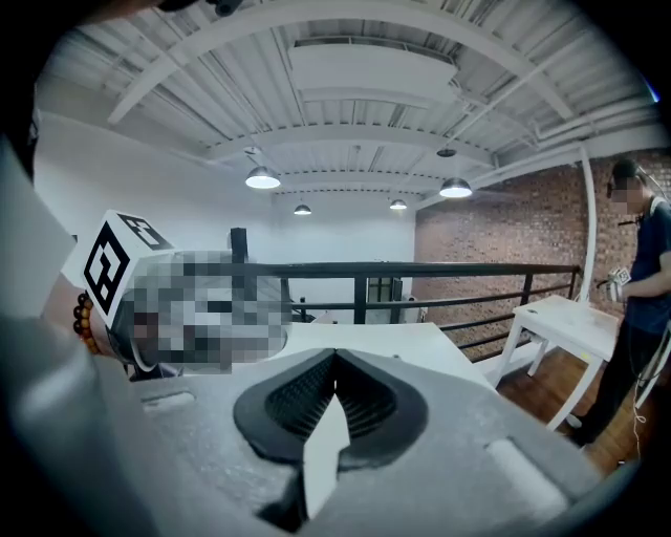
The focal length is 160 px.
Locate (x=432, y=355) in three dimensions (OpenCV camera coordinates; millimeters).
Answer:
(294, 264, 417)

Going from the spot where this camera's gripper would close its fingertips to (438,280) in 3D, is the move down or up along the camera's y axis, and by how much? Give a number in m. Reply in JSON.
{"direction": "down", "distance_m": 0.290}

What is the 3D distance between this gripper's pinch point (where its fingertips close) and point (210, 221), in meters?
4.084

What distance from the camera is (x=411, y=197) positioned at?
577.3cm

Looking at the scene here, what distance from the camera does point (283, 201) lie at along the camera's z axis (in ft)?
19.112

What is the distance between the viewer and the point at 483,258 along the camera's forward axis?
109.56 inches

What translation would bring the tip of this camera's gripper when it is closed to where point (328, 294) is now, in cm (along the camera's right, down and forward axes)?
(-35.3, 91.1, 615.6)

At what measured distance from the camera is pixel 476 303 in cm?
297.1

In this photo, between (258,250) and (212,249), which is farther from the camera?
(258,250)

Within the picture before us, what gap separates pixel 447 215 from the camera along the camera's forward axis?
4094 mm

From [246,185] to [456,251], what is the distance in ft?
20.499

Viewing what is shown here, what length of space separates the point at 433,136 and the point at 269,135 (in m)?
2.808

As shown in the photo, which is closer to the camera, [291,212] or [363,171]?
[363,171]

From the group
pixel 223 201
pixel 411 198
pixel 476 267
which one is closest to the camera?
pixel 476 267

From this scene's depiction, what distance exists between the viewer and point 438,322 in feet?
14.792

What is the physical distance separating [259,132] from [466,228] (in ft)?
16.231

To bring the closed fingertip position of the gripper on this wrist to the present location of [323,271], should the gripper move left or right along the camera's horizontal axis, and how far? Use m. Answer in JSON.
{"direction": "left", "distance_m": 0.066}

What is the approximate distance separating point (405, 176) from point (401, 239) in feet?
9.041

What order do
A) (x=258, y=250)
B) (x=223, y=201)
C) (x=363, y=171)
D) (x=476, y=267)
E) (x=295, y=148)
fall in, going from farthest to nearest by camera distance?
(x=258, y=250)
(x=363, y=171)
(x=223, y=201)
(x=295, y=148)
(x=476, y=267)

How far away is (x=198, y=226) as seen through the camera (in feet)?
8.415

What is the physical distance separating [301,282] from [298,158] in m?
4.281

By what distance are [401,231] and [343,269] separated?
6148 millimetres

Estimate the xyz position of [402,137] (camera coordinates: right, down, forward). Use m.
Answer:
(1.054, -2.169, 2.054)

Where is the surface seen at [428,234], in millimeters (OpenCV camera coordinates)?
(3307, -1304, 5275)

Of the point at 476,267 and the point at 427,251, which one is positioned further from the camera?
the point at 427,251

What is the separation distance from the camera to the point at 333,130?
206.6cm

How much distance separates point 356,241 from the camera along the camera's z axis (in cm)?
620.8
